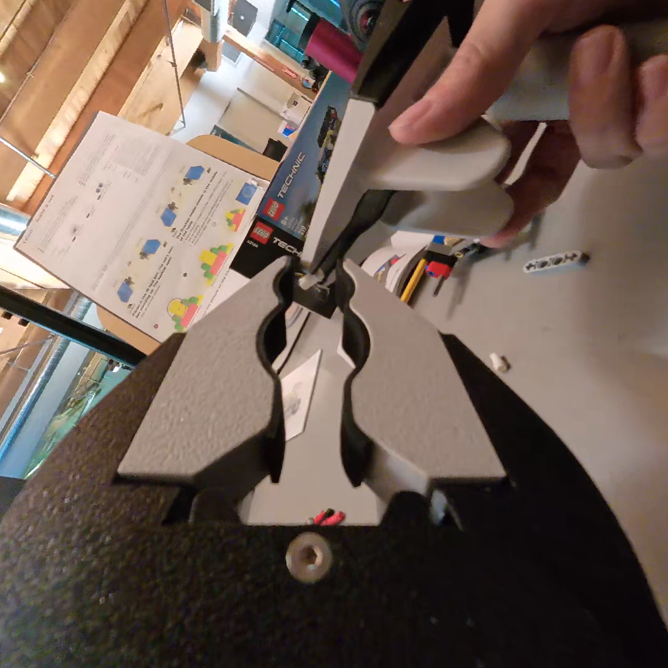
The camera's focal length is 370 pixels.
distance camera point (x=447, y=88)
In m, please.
Roughly 0.11 m.
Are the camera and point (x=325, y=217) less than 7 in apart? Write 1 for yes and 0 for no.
1
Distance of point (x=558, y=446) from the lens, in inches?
Roughly 3 in.
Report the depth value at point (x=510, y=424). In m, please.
Roughly 0.08 m.
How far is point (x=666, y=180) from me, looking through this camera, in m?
Roughly 0.16 m.
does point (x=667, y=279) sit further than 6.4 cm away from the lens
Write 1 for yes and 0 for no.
1
